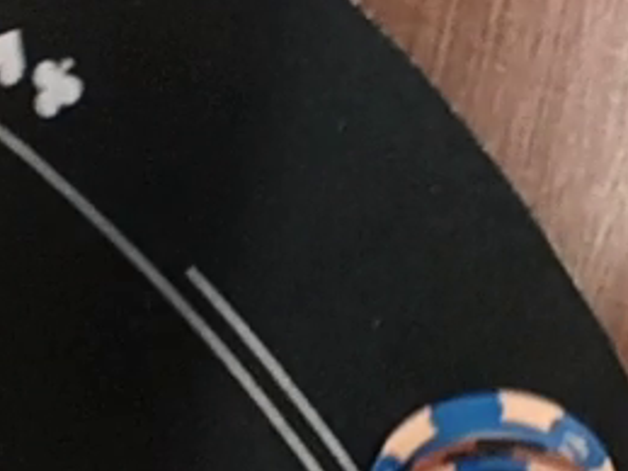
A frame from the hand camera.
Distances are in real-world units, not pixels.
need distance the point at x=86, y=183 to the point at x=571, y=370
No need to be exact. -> About 0.08 m
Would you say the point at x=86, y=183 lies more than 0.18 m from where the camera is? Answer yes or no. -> No
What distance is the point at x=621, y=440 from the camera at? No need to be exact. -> About 0.12 m
